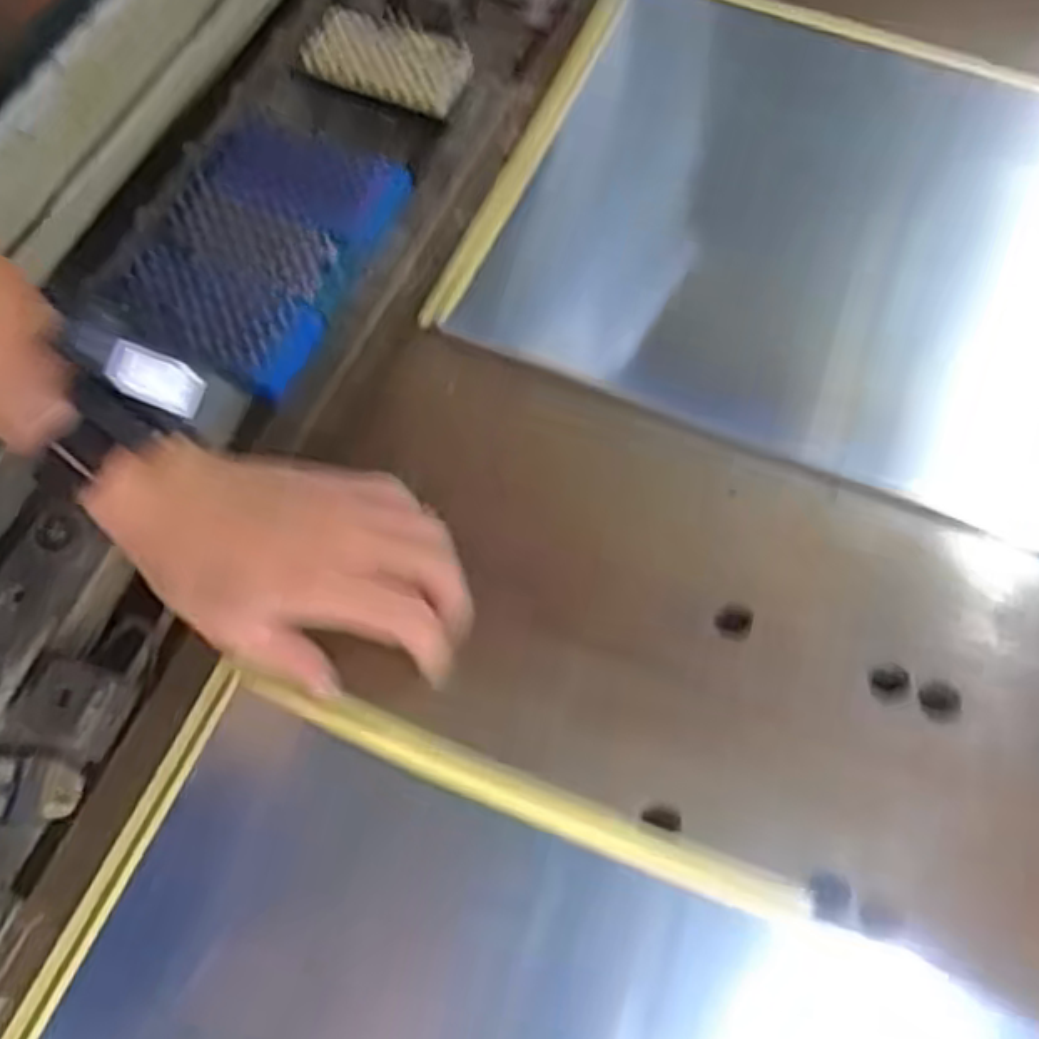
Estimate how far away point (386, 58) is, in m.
0.67
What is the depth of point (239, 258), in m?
0.59
